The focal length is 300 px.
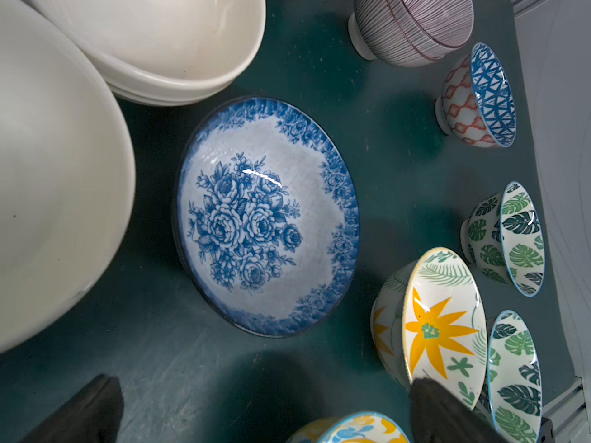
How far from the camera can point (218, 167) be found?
180 millimetres

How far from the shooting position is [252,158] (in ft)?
0.630

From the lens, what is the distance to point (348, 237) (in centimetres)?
19.6

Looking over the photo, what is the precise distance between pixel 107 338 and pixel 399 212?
0.886ft

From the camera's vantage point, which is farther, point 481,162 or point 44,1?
point 481,162

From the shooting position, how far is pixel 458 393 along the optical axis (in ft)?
0.863

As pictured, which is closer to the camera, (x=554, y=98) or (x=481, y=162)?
(x=481, y=162)

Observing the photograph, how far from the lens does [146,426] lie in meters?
0.150

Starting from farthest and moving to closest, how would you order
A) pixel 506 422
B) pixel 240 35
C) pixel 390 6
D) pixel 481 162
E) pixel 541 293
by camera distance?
1. pixel 541 293
2. pixel 481 162
3. pixel 506 422
4. pixel 390 6
5. pixel 240 35

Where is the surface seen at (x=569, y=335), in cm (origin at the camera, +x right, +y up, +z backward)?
(50.5, -19.9, -61.4)

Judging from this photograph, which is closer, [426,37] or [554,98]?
[426,37]

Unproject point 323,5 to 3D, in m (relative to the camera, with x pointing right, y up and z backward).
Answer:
(0.024, 0.185, -0.284)

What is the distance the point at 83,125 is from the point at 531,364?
445 millimetres

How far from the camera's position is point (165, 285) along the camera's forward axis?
0.544 ft

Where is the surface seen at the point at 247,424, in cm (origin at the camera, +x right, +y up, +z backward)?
(-3.1, -11.8, -18.6)

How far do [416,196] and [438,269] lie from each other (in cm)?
9.0

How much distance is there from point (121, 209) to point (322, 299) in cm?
11.7

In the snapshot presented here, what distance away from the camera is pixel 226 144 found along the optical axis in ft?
0.576

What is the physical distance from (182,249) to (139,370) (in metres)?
0.073

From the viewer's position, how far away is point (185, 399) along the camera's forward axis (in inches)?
6.47

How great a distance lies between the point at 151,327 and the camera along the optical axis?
6.22 inches

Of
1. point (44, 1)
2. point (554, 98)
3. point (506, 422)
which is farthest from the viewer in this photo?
point (554, 98)

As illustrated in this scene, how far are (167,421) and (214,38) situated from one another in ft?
0.672
